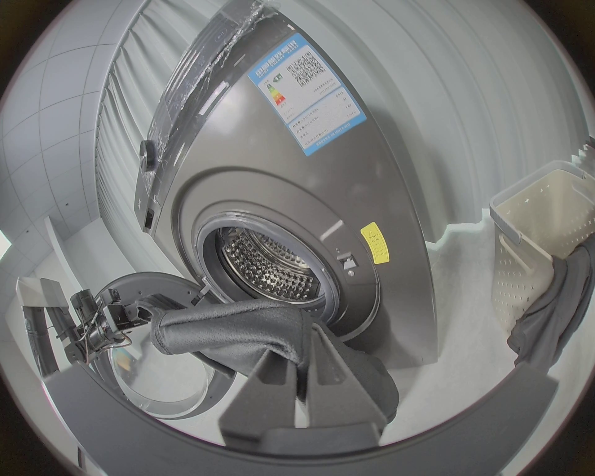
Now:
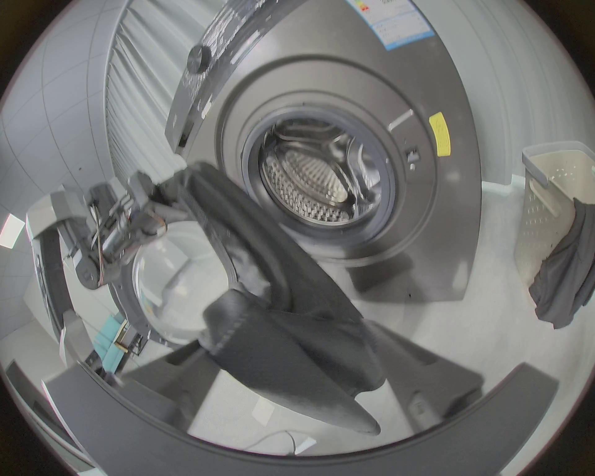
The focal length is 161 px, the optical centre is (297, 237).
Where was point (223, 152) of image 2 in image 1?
[183, 239]
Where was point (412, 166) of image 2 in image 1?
[350, 272]
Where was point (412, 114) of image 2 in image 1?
[343, 224]
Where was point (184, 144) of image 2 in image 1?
[149, 226]
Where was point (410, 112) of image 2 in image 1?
[340, 222]
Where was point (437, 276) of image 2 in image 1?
[403, 349]
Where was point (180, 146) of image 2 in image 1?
[147, 227]
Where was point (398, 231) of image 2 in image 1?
[350, 320]
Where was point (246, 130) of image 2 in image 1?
[196, 227]
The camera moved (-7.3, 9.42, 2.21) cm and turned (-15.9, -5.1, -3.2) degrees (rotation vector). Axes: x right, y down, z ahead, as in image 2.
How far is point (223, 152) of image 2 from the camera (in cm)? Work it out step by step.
Match in image 1: (183, 239)
Lens distortion: too large to triangulate
Depth by eye ≈ 32.5 cm
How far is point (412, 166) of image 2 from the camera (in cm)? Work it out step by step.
Match in image 1: (350, 272)
Lens distortion: too large to triangulate
Depth by eye ≈ 19.1 cm
